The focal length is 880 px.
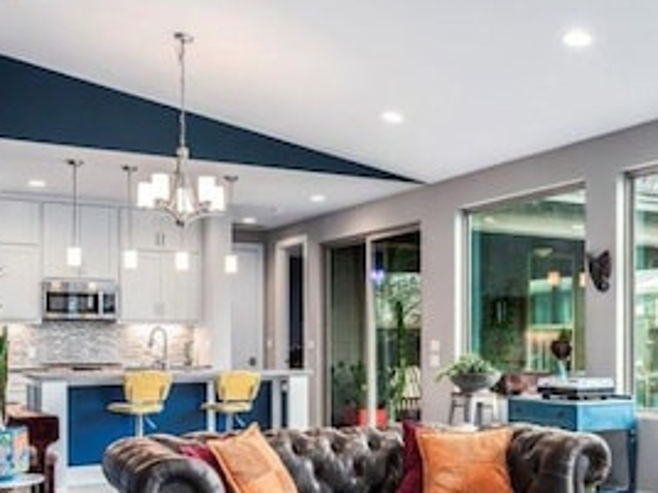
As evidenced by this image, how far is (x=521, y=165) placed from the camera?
708 cm

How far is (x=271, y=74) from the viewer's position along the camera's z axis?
627cm

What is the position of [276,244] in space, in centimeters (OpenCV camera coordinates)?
(-63, -1, 1110)

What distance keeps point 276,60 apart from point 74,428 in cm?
339

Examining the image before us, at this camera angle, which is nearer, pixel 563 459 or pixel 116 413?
pixel 563 459

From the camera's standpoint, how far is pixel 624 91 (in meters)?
5.43

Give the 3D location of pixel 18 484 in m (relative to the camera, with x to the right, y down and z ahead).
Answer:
(-1.22, 0.96, 3.58)

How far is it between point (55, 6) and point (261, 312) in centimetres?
602

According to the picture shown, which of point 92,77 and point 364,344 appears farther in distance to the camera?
point 364,344

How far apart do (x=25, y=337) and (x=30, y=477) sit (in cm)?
555

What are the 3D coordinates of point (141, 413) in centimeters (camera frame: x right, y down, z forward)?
(-140, 127, 673)

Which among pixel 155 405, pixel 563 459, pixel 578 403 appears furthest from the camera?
pixel 155 405

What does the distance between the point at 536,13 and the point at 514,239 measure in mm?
2995

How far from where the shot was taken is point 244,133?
7604 millimetres

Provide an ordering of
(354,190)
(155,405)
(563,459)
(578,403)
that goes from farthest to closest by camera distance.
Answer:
(354,190), (155,405), (578,403), (563,459)

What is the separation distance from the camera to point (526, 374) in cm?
697

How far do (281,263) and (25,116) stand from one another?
455 centimetres

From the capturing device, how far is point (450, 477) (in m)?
3.93

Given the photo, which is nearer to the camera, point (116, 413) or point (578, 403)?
point (578, 403)

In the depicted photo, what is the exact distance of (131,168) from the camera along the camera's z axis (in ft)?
25.4

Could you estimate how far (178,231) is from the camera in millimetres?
9500

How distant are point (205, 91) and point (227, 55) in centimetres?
88

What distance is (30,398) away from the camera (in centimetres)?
699
